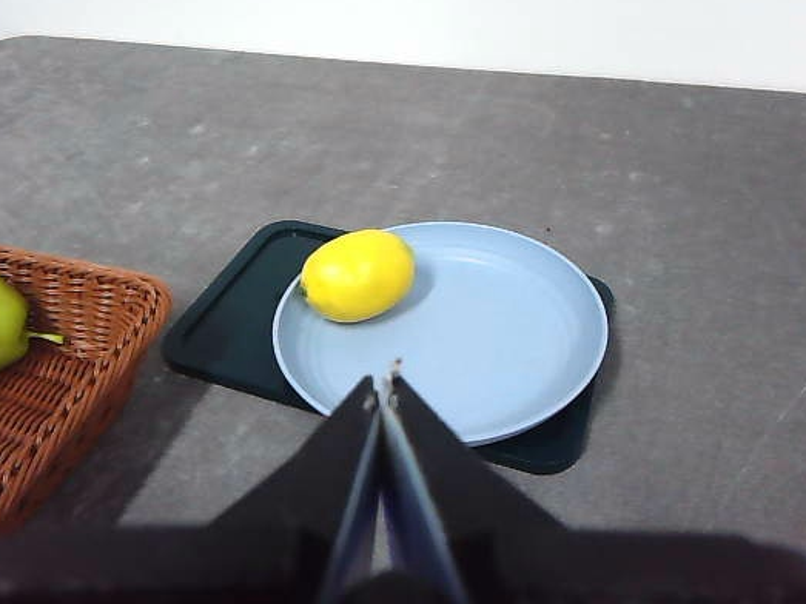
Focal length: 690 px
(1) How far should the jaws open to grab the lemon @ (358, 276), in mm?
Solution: Approx. 72 millimeters
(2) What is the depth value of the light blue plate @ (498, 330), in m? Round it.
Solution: Approx. 0.44 meters
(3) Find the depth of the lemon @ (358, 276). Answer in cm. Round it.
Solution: Approx. 42 centimeters
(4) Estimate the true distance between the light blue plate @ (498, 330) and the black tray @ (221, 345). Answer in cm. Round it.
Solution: Approx. 18 centimeters
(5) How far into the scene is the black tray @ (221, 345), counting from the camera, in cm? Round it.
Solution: Approx. 45 centimeters
